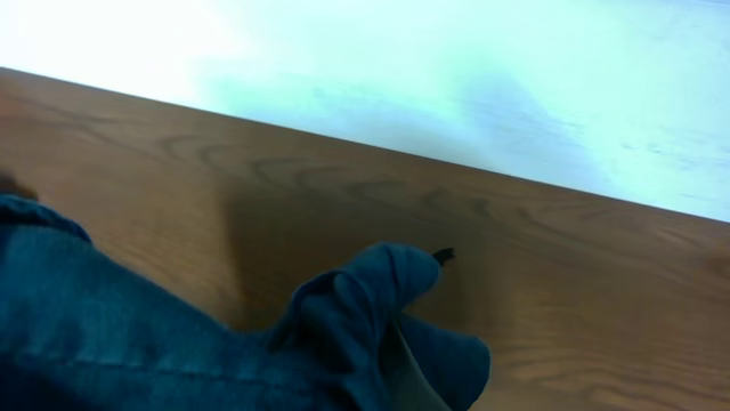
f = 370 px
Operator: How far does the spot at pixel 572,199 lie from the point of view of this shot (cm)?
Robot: I'd say 67.6 cm.
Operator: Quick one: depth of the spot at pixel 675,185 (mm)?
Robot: The camera is 616 mm from the spot at pixel 675,185.
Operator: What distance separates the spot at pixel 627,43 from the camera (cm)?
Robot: It's about 44.8 cm away.
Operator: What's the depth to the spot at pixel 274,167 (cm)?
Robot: I'd estimate 71.4 cm.
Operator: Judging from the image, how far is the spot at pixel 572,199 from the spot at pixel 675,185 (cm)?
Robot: ~15.6 cm
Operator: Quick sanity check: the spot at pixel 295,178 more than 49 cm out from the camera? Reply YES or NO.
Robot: YES
